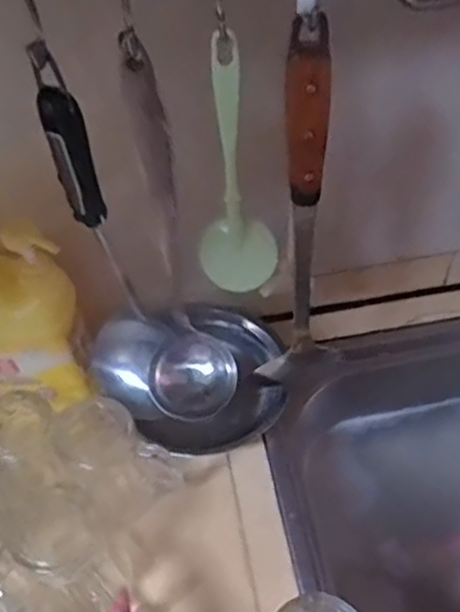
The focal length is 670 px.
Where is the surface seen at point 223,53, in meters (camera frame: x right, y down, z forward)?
(-0.003, -0.132, 0.382)

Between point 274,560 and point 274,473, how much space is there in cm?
9.3

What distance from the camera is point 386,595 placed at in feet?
2.24

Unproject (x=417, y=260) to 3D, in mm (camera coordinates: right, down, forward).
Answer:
(207, -49, 757)

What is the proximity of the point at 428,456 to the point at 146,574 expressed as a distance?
14.79 inches

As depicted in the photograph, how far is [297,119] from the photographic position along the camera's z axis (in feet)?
1.39

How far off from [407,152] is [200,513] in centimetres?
39.5

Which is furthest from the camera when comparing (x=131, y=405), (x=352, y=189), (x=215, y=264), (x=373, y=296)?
(x=373, y=296)

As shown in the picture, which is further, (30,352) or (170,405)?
(30,352)

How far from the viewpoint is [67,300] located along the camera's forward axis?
2.002ft

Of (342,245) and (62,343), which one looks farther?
(342,245)

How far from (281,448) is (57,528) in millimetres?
249

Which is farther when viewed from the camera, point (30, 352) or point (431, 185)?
point (431, 185)

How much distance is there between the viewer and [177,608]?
0.58 m

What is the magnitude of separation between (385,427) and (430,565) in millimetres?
171

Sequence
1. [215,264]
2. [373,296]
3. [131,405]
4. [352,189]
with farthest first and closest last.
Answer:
[373,296], [352,189], [131,405], [215,264]

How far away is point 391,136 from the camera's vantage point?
0.63 m

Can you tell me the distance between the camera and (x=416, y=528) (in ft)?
2.42

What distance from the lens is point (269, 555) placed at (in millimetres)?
606

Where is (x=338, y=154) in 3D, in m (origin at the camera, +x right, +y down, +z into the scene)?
(0.099, -0.135, 0.637)

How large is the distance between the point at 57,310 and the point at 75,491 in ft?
0.55

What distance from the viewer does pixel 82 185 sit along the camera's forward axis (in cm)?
42.5

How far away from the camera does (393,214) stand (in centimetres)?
70.9
